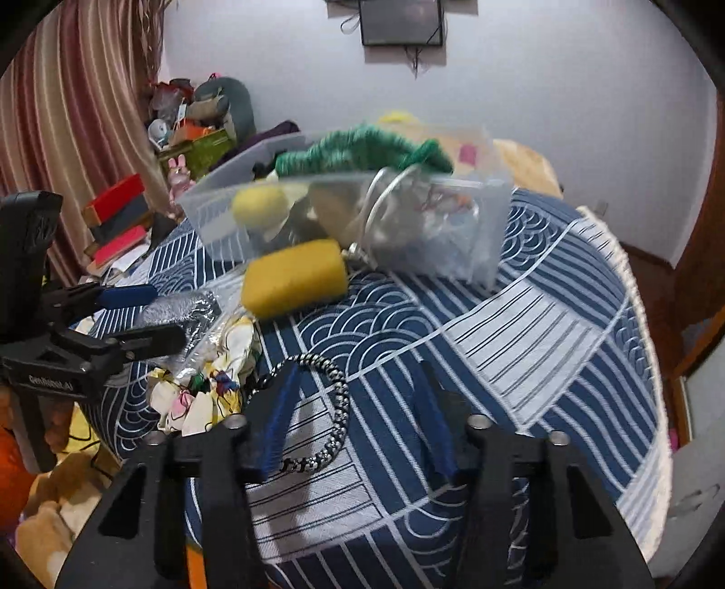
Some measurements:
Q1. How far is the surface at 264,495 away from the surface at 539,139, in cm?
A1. 166.5

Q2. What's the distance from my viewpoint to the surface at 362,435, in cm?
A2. 11.9

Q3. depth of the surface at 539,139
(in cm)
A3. 104.1

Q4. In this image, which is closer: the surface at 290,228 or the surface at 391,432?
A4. surface at 391,432

